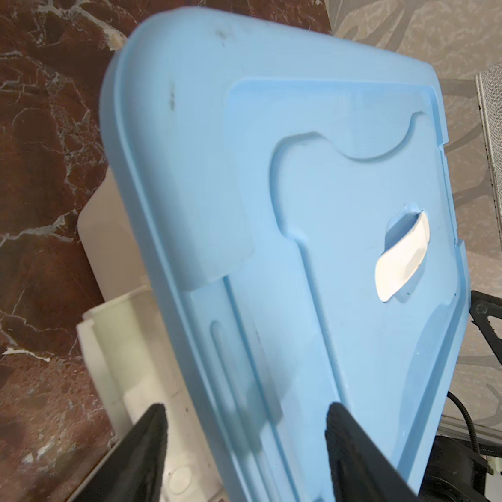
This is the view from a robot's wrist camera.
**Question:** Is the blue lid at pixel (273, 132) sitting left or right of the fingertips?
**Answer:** right

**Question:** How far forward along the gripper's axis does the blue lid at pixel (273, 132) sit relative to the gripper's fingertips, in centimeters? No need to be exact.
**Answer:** approximately 5 centimeters

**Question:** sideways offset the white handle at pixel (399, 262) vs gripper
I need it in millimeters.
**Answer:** 95 millimeters right

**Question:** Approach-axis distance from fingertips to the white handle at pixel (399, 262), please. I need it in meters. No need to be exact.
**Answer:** approximately 0.09 meters

